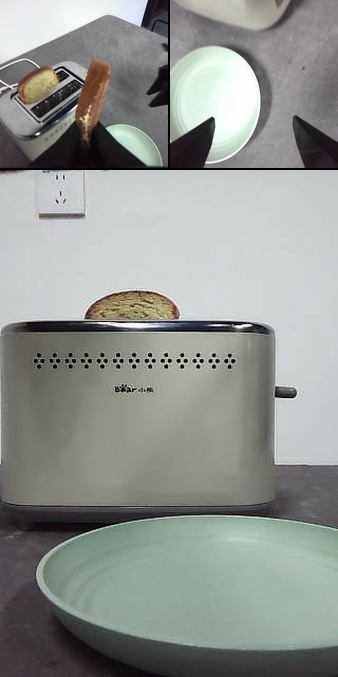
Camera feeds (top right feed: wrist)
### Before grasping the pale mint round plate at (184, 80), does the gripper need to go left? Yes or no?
Yes

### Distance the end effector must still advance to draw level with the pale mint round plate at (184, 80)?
18.6 cm

